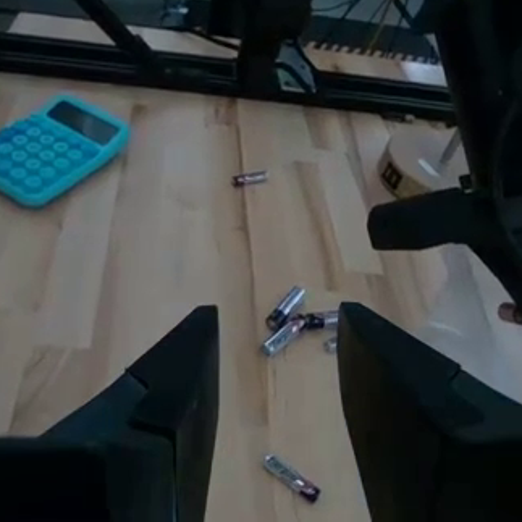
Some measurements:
Prompt: In the camera image, which side of the black-and-silver battery near (293, 301) is the gripper on: left or right?
Response: left

Prompt: What 3D move in camera directions (left/right, up/down, forward/back) takes the silver battery near (278, 467) to the position of the black-and-silver battery near (293, 301)? In inches, please.
Response: right 1.0, up 4.1, forward 4.0

